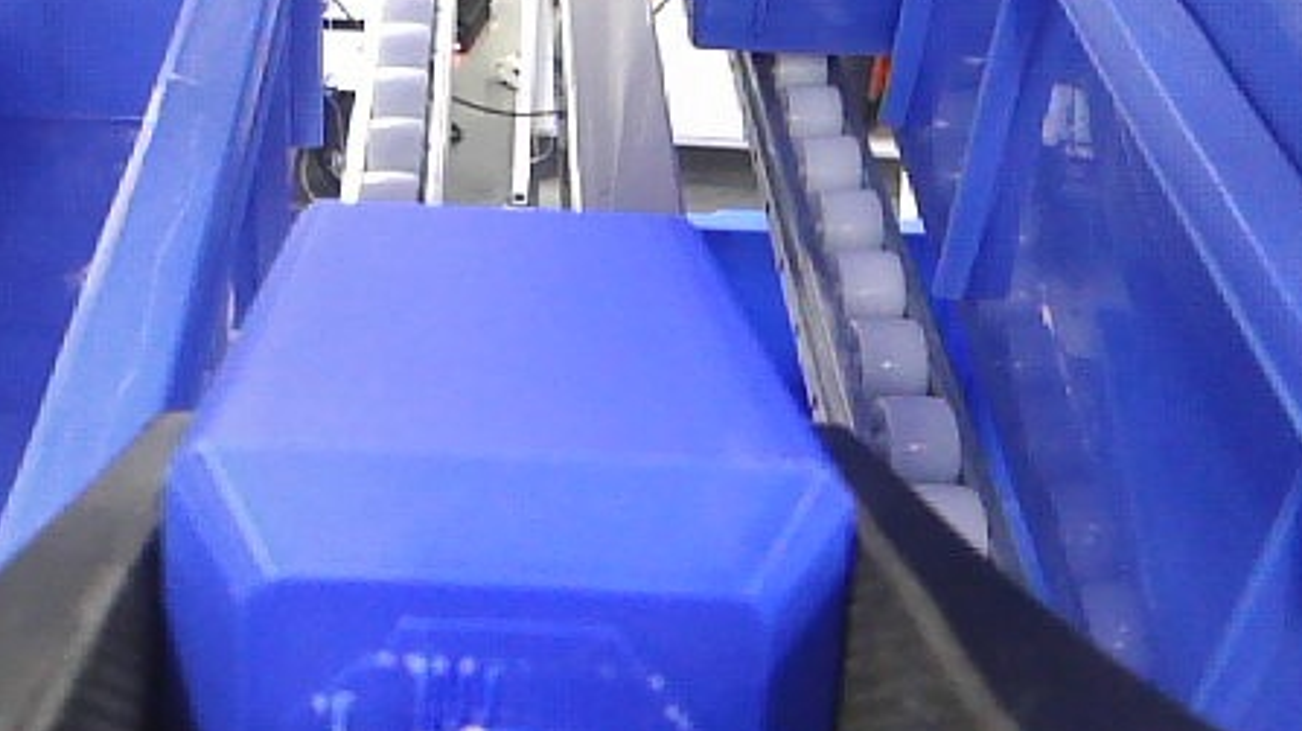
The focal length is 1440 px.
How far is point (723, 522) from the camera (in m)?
0.088
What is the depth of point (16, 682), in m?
0.076
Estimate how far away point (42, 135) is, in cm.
54.4
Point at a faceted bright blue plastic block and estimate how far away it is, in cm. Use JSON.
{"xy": [511, 511], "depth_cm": 8.6}
